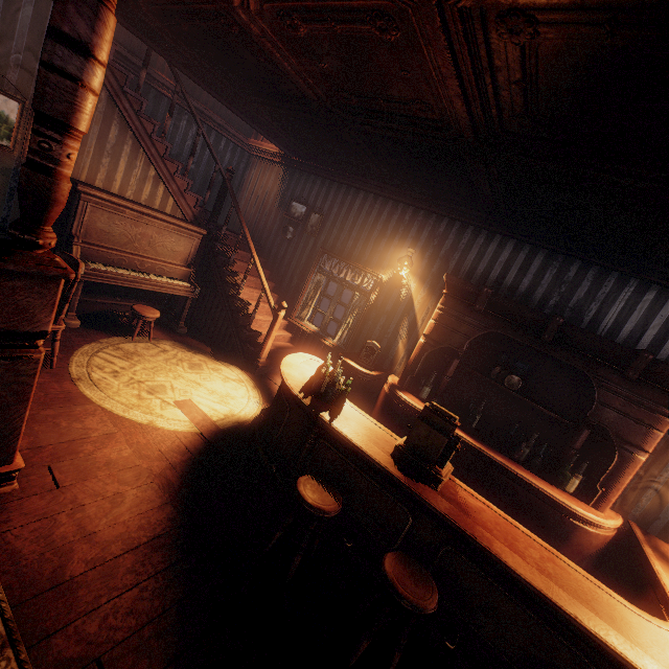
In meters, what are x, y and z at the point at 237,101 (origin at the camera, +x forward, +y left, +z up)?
(5.33, 1.54, 3.71)

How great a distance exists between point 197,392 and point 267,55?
3.97 metres

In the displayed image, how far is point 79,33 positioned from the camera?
1637 mm

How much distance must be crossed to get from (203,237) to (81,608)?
604 centimetres

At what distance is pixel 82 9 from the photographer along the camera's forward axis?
1611mm

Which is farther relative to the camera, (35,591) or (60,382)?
(60,382)

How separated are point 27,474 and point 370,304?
16.3 feet

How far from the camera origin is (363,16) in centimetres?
231

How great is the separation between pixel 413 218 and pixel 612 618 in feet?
17.6

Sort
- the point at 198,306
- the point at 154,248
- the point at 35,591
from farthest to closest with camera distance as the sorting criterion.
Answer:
the point at 198,306 > the point at 154,248 > the point at 35,591

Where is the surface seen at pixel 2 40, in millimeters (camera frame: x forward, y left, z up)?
(3775, 3746, 3321)

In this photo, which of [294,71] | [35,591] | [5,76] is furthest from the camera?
[5,76]

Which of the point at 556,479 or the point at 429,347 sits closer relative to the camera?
the point at 556,479

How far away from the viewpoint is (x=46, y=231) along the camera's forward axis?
1924 millimetres

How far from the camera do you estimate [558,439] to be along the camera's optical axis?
4.59m

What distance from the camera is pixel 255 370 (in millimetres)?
5812

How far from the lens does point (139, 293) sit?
572cm

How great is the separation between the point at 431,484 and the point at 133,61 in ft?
25.4

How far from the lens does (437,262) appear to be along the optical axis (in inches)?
221

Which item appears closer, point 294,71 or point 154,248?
point 294,71

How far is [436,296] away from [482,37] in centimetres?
384

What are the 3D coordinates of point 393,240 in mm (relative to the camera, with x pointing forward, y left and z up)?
(6055, -1069, 1693)

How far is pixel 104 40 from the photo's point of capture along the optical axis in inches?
67.6
